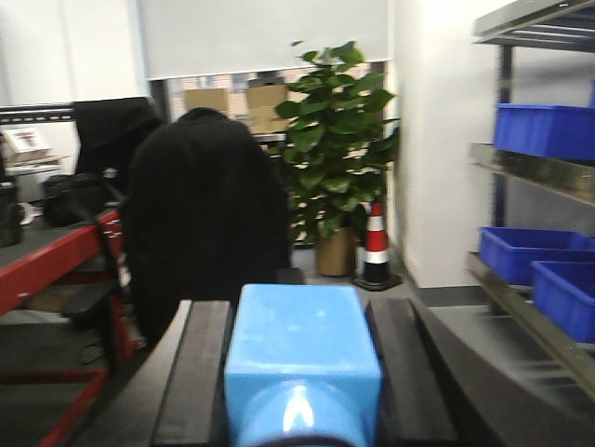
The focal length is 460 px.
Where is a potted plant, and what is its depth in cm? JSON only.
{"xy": [338, 141], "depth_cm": 275.1}
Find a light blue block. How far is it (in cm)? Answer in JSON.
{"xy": [301, 339], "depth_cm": 9.2}
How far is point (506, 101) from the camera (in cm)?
215.0
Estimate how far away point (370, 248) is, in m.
2.784
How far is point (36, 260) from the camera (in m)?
1.315
